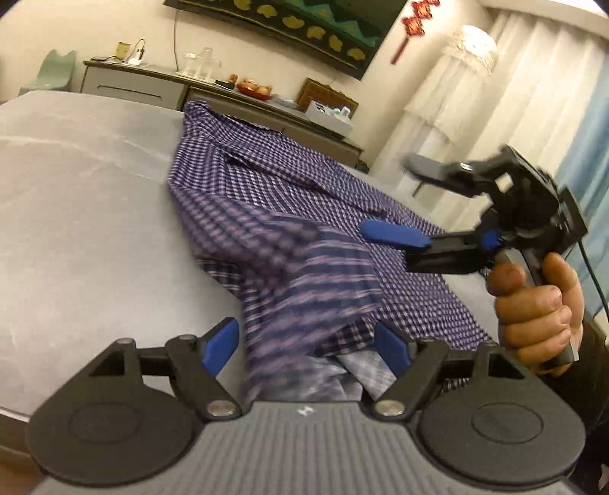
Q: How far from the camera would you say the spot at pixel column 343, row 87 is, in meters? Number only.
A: 1.78
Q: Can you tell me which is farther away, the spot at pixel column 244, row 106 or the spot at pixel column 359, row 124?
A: spot at pixel column 359, row 124
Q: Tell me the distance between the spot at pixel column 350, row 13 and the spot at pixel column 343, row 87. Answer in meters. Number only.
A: 0.58
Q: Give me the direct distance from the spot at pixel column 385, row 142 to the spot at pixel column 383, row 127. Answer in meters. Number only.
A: 0.14
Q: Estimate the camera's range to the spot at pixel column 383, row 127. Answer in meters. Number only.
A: 2.11
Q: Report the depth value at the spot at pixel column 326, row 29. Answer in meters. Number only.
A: 1.37
